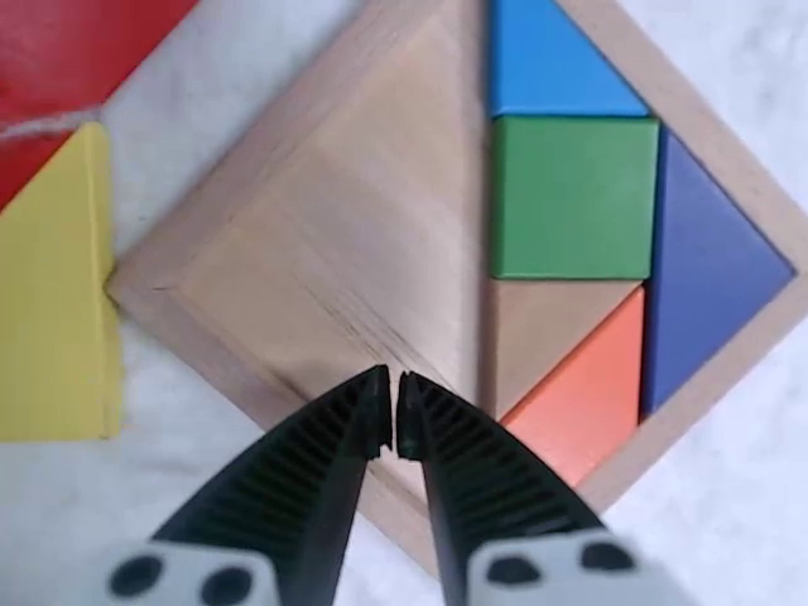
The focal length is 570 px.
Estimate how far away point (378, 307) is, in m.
0.133
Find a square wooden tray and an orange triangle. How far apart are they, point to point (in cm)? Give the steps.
Square wooden tray: at (190, 322), depth ≈ 12.9 cm
Orange triangle: at (581, 404), depth ≈ 13.2 cm
Offset in the image plane ≈ 9.1 cm
Depth offset = 13.2 - 12.9 = 0.3 cm
Distance = √(offset in the image plane² + depth offset²) = √(9.1² + 0.3²) = 9.1 cm
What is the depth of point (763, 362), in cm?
14.3
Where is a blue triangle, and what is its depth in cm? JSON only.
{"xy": [549, 57], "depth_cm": 12.2}
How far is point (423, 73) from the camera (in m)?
0.127
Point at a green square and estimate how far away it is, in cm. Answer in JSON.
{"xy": [575, 196], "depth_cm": 12.5}
